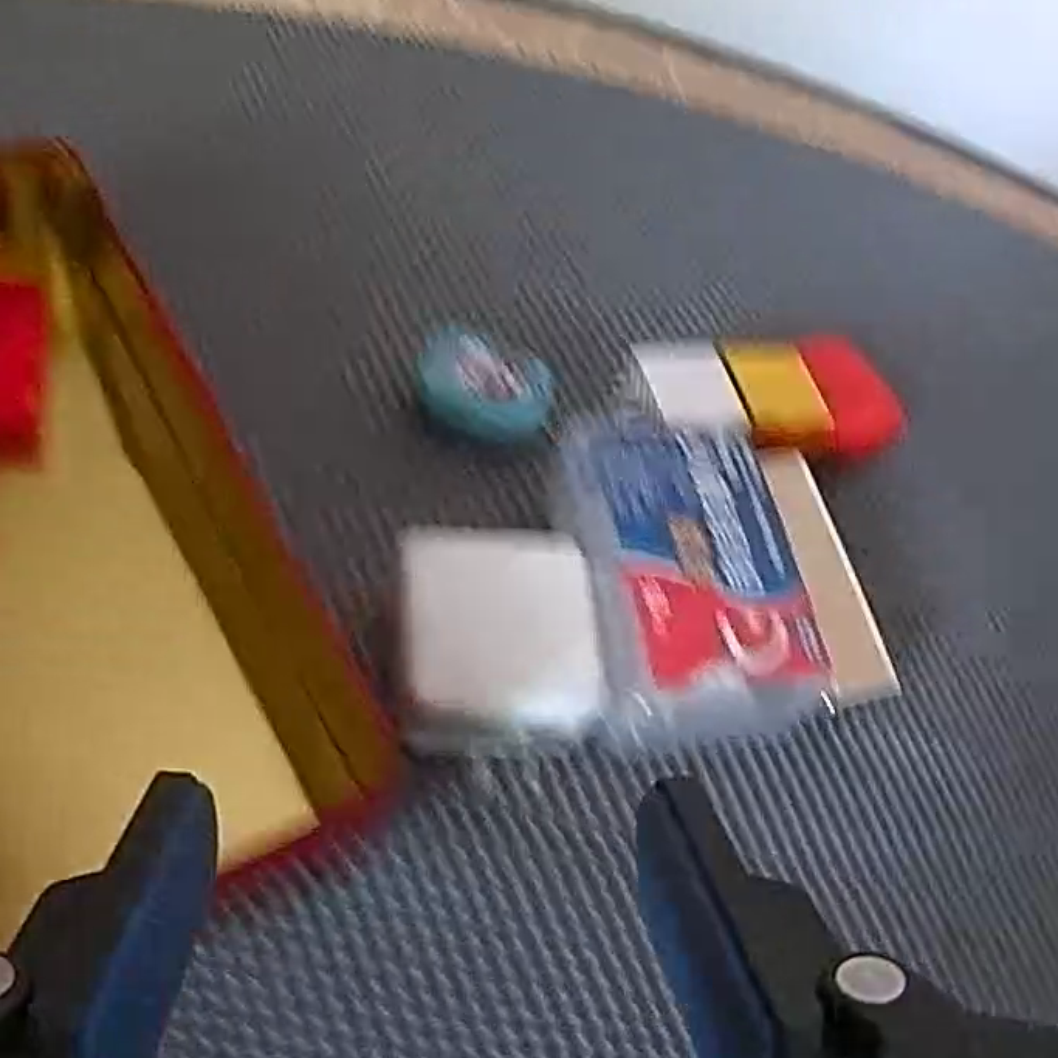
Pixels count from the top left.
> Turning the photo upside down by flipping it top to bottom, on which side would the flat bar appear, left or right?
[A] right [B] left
A
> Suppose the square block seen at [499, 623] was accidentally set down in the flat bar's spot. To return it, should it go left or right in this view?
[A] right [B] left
B
